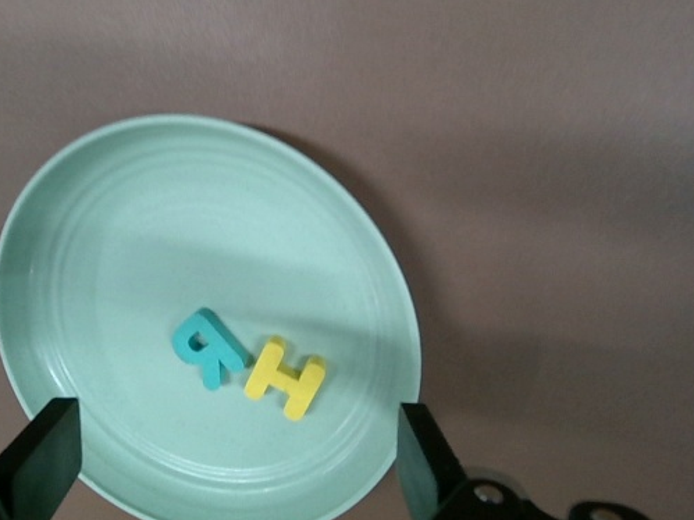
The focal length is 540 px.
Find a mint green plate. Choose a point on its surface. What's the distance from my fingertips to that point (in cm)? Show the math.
Where the fingertips would meet: pixel (240, 429), depth ~ 16.4 cm
Mint green plate: pixel (146, 206), depth ~ 24.9 cm
Ahead = object depth - fingertip depth = 24.9 - 16.4 = 8.5 cm
Right of the fingertips ~ -4.9 cm
Down from the fingertips ~ -7.1 cm
Total distance = sqrt(ahead**2 + right**2 + down**2) = sqrt(8.5**2 + (-4.9)**2 + (-7.1)**2) = 12.1 cm
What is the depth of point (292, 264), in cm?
23.7
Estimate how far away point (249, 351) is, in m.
0.253
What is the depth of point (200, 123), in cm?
20.8
